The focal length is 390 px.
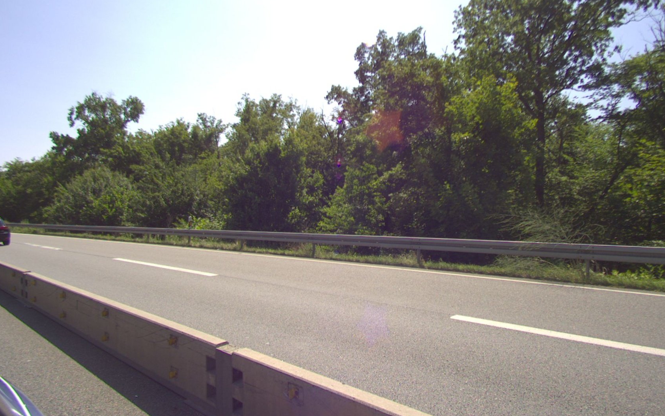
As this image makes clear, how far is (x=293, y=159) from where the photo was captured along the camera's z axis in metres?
20.6

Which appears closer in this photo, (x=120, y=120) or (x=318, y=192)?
(x=318, y=192)

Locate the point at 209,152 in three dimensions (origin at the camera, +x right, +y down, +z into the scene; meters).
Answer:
(-12.37, -5.45, 39.75)

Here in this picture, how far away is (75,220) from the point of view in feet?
104

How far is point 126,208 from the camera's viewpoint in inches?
1264

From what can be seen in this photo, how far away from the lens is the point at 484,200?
13.7 m

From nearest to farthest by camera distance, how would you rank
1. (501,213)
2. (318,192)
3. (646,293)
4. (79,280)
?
(646,293)
(79,280)
(501,213)
(318,192)

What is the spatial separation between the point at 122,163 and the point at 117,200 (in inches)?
583

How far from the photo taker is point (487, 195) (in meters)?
14.6

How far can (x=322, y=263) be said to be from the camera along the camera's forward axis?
1163 cm

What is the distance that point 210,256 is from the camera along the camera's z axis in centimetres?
1397

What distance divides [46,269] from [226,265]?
492 centimetres

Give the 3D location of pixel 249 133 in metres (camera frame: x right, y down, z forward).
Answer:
(-8.07, -7.01, 38.33)

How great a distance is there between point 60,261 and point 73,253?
337 cm

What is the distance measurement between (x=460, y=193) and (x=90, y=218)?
29134mm

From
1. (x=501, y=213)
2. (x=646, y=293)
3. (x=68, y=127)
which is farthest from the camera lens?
(x=68, y=127)

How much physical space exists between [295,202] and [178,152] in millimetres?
27083

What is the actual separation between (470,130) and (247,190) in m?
11.6

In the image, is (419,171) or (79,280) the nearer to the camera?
(79,280)

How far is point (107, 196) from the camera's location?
3311cm

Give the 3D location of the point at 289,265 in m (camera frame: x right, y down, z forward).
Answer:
(-1.23, 1.61, 11.39)

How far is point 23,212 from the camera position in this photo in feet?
215

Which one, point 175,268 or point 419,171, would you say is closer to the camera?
point 175,268
